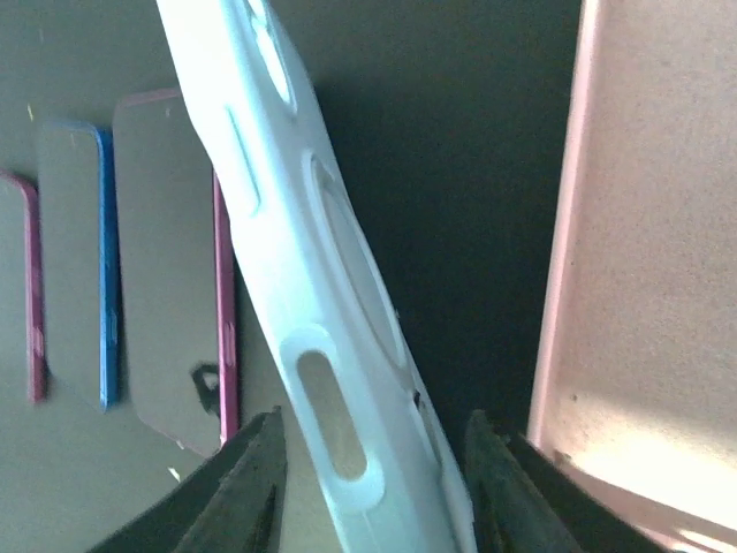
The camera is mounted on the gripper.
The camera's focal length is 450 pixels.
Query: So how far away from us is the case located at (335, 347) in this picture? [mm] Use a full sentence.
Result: The camera sees the case located at (335, 347) at a depth of 82 millimetres.
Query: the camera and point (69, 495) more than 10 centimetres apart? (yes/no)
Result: yes
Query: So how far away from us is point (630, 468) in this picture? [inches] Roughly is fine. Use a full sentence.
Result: The distance between the lens and point (630, 468) is 4 inches.
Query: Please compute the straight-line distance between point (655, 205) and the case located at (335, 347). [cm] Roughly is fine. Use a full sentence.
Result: Measured point to point, point (655, 205) and the case located at (335, 347) are 7 centimetres apart.
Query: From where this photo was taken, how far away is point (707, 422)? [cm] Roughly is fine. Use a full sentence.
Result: From where the picture was taken, point (707, 422) is about 9 centimetres away.
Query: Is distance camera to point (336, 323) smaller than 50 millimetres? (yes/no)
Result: no
